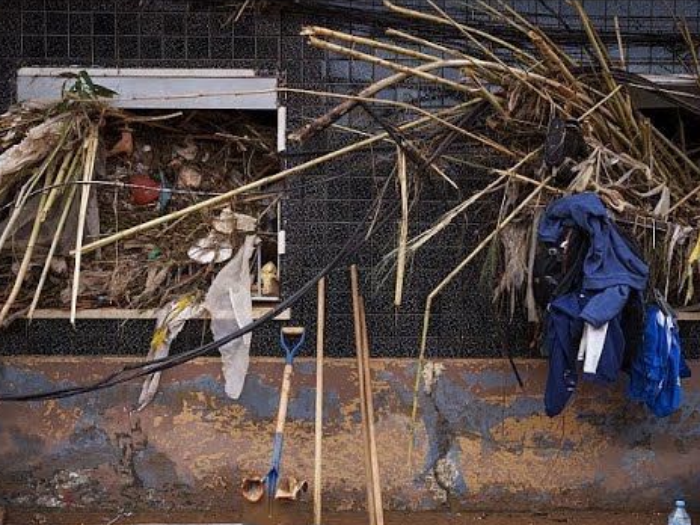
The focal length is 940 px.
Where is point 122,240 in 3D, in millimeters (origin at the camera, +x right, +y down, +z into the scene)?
(-1407, -135, 5838)

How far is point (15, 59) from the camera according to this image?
5713 mm

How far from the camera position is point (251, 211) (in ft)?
19.6

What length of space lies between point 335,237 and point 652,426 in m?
2.25

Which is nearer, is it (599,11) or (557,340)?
(557,340)

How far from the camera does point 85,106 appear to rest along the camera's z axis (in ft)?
18.0

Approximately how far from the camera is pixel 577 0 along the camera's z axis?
544 cm

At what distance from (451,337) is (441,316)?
0.15 meters

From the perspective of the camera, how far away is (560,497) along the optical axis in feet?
18.7

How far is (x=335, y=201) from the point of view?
5701 mm

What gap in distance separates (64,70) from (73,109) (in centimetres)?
37

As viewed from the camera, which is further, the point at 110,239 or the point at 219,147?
the point at 219,147

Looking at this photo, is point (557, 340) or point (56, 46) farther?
point (56, 46)

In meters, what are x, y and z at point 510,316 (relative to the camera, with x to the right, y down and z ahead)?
(0.94, 0.31, 5.48)

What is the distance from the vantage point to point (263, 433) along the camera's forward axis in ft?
18.6

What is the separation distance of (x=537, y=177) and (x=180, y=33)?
2.34 metres

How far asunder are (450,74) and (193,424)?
2.62 meters

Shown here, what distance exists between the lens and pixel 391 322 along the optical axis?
5.72m

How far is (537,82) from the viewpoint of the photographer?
198 inches

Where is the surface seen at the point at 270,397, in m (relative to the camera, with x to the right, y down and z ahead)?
(-0.48, 0.82, 5.66)

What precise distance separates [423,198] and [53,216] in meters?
2.19
